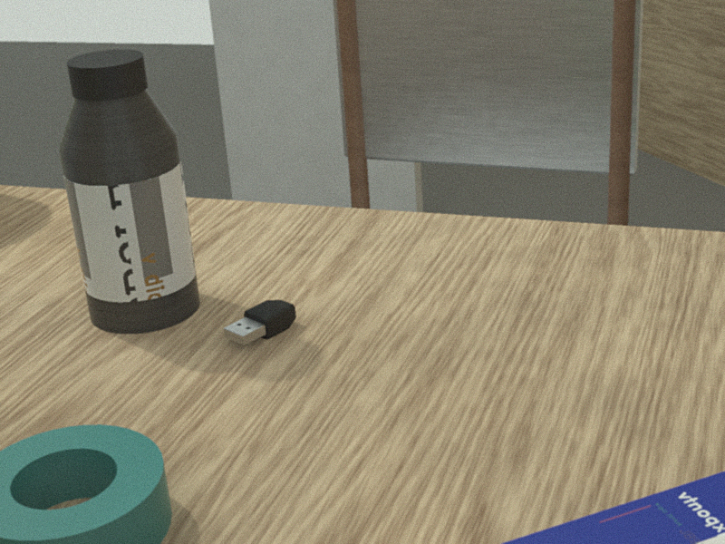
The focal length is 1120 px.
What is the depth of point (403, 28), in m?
1.540
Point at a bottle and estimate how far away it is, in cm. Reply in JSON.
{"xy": [127, 198], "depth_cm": 44.4}
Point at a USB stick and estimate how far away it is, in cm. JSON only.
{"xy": [262, 322], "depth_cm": 45.3}
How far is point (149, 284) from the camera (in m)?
0.461
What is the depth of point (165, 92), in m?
4.350
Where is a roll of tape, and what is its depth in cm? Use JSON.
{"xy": [84, 475], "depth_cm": 36.0}
